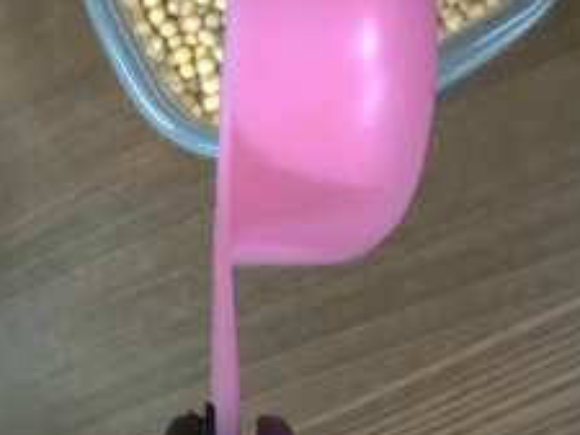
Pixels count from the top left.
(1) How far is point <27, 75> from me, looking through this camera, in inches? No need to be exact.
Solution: 14 in
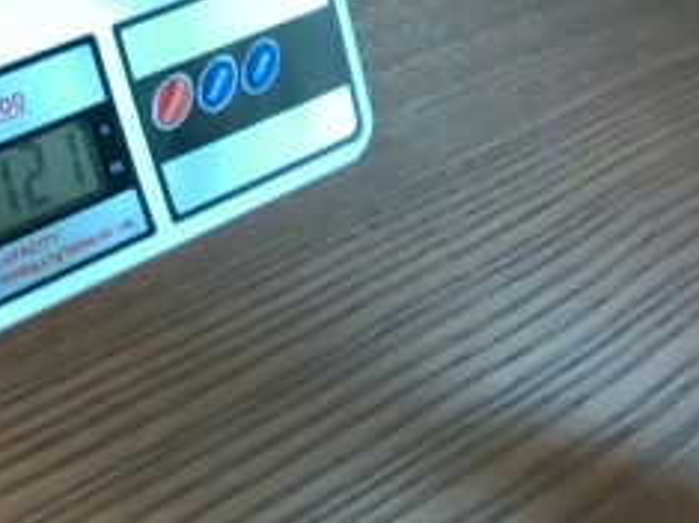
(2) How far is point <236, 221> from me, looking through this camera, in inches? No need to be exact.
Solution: 11 in
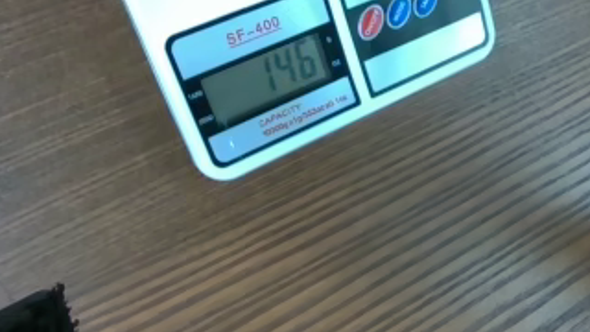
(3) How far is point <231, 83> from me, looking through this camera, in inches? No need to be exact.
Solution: 9 in
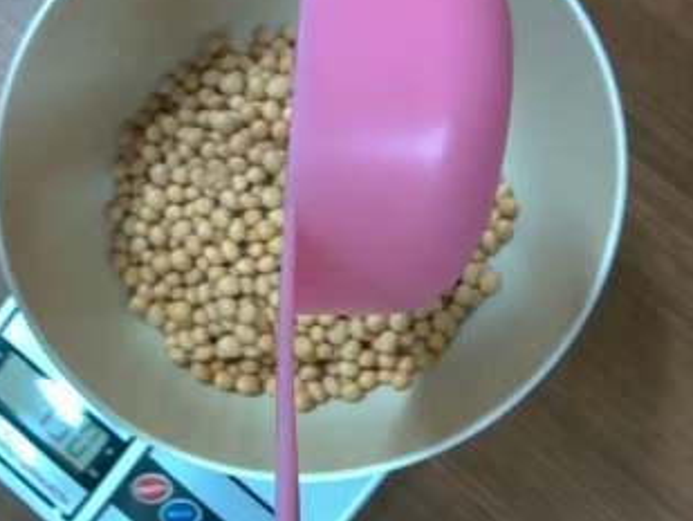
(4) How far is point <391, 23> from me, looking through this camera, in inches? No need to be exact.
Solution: 4 in
